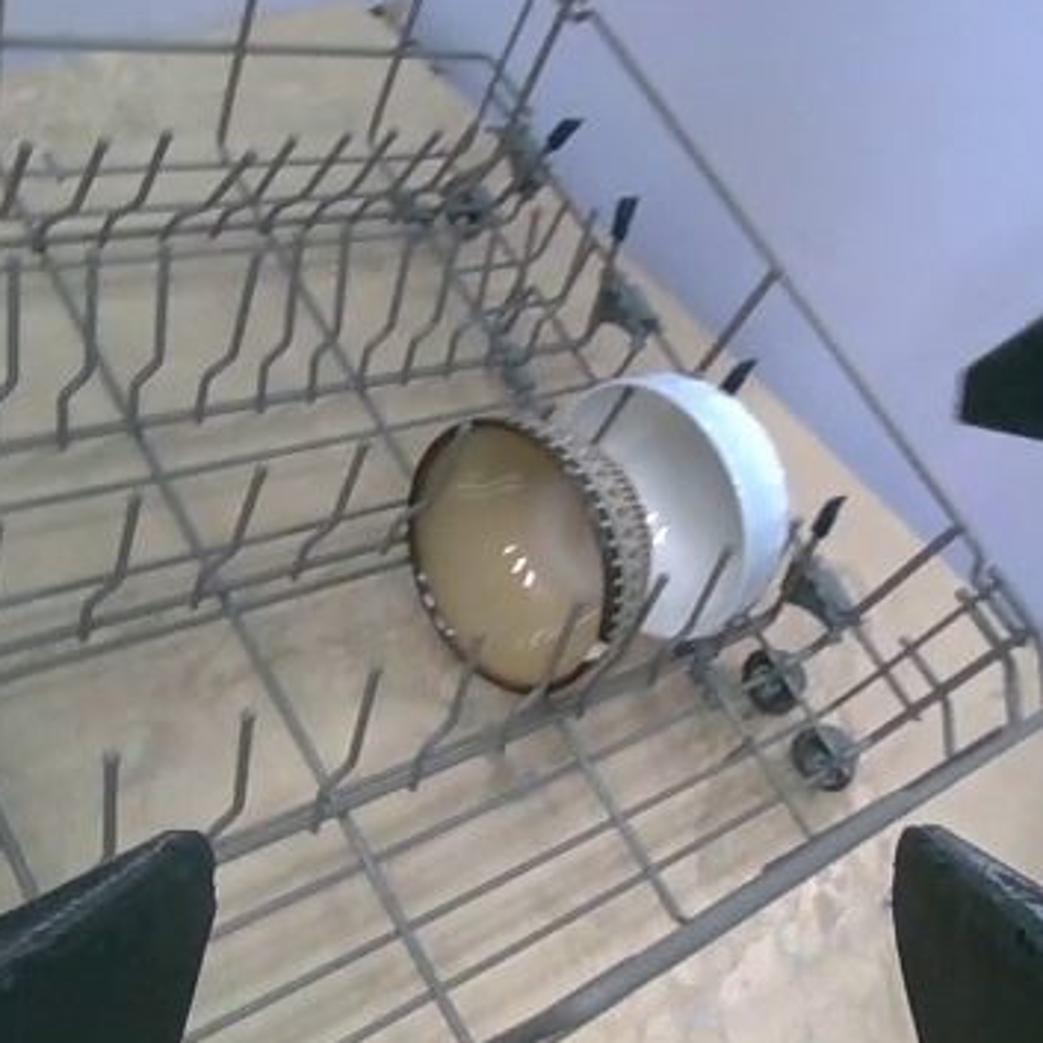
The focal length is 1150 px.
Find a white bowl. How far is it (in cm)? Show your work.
Position in the image: (689, 444)
Endpoints: (639, 377), (742, 612)
Span in the image = sqrt((742 - 639)**2 + (612 - 377)**2) = 257 px
True span ~ 10.7 cm
Distance = focal length * true span / span in the image = 1150 * 10.7 / 257 = 47.9 cm
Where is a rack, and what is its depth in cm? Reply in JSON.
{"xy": [45, 426], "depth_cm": 49.3}
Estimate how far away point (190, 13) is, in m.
0.668
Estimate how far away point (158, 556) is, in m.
0.488
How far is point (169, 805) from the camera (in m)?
0.441
